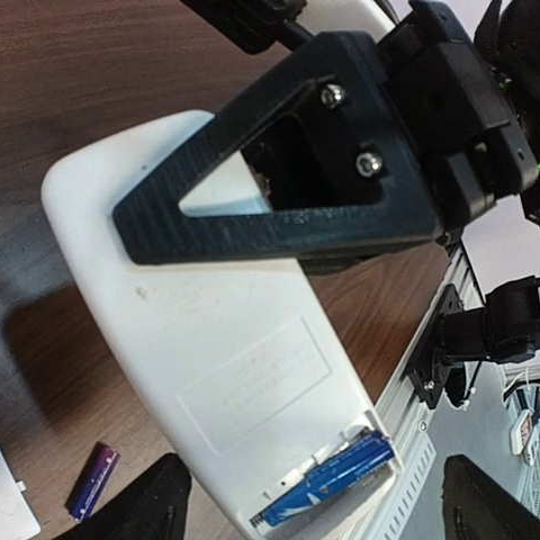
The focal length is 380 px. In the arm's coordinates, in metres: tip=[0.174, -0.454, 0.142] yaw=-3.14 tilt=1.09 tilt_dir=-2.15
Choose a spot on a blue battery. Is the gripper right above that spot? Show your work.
Blue battery: pixel (372, 450)
Where the gripper would land: (309, 477)
Offset right in the image ≈ 0.016 m
Offset up in the image ≈ 0.007 m
Image right, in the arm's axes = (cos(yaw), sin(yaw)) = (cos(-3.14), sin(-3.14)) = (-1.000, -0.002)
Image up, in the arm's axes = (-sin(yaw), cos(yaw)) = (0.002, -1.000)
Move = offset right * image right + offset up * image up = 0.016 * (-1.000, -0.002) + 0.007 * (0.002, -1.000) = (-0.016, -0.007) m
Goal = tip + move = (0.174, -0.454) + (-0.016, -0.007) = (0.158, -0.461) m
Length of the move = sqrt((-0.016)^2 + (-0.007)^2) = 0.017 m
Lined up (within 0.02 m)? 0.017 < 0.02, so yes
